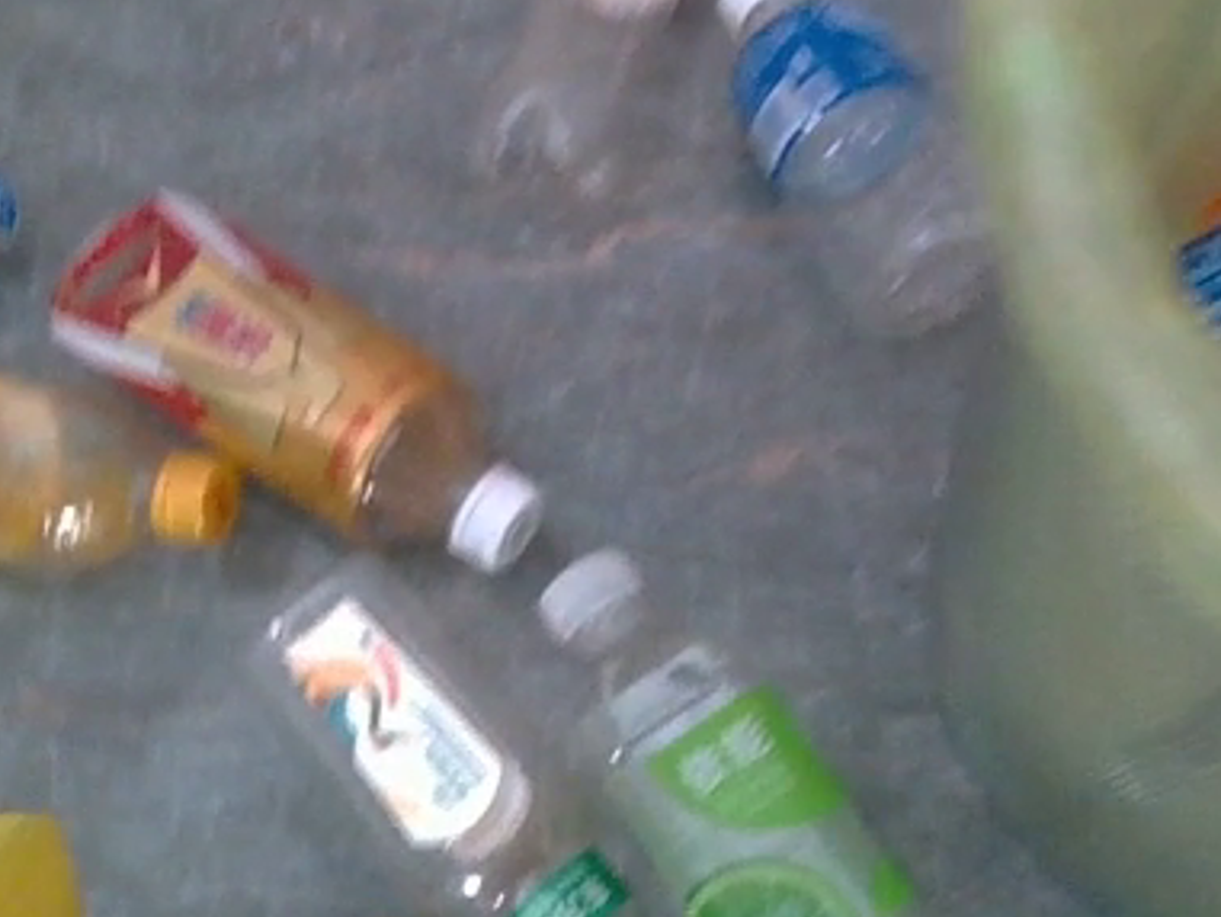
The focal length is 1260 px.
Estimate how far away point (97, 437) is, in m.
0.414
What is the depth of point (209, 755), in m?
0.419
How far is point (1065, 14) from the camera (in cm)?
17.5
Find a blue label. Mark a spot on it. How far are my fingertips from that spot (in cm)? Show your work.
Where the fingertips would meet: at (675, 877), depth ≈ 9.3 cm
Blue label: at (825, 49), depth ≈ 45.1 cm
Forward = object depth - fingertip depth = 45.1 - 9.3 = 35.8 cm
Right of the fingertips ≈ 5.6 cm
Down from the fingertips ≈ -16.4 cm
Total distance = √(forward² + right² + down²) = √(35.8² + 5.6² + (-16.4)²) = 39.8 cm
